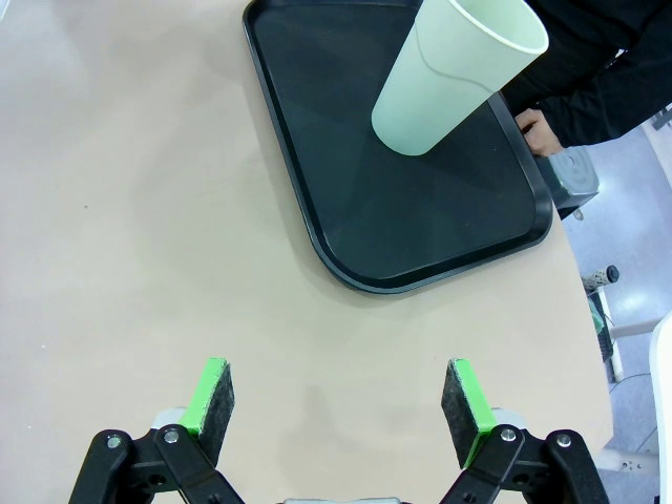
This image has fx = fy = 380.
The camera's distance to the surface at (368, 386) comes out to 275 mm.
The camera's distance to the tumbler at (457, 74) comes out to 223 mm.
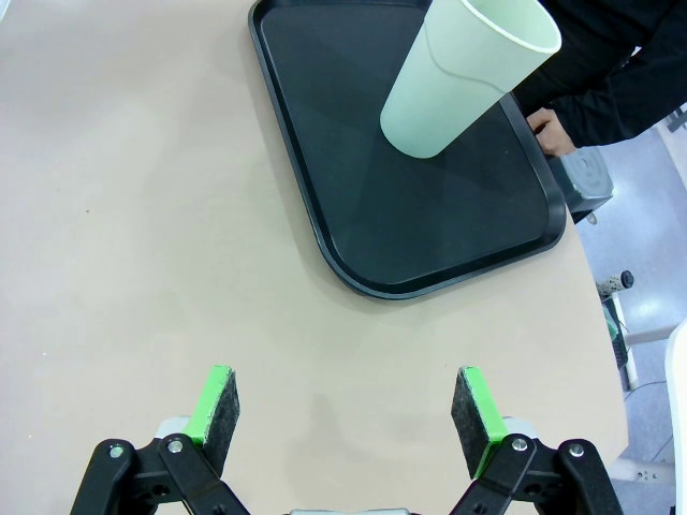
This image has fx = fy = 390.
The camera's distance to the tumbler at (467, 75) comes out to 223 mm.
The camera's distance to the surface at (573, 133) comes out to 478 mm.
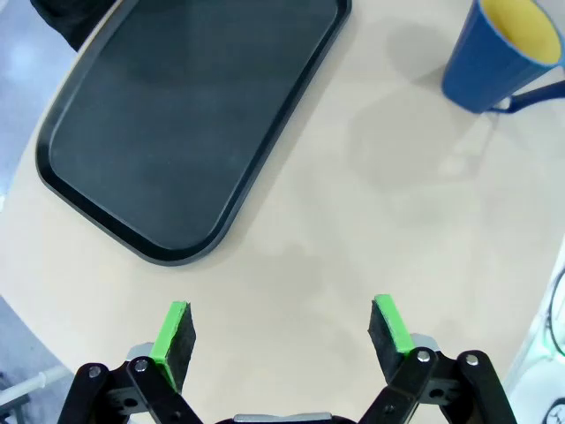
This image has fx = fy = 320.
The camera's distance to the mug at (500, 54) comes out to 161 mm.
The camera's distance to the surface at (75, 188) comes out to 284 mm.
